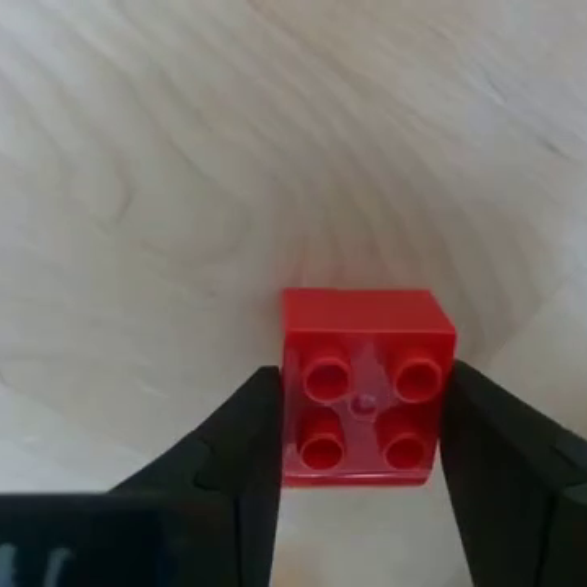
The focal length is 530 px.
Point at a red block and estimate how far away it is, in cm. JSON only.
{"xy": [369, 336], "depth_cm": 9.5}
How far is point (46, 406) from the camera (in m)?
0.12
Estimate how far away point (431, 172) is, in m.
0.11
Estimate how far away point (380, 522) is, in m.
0.14
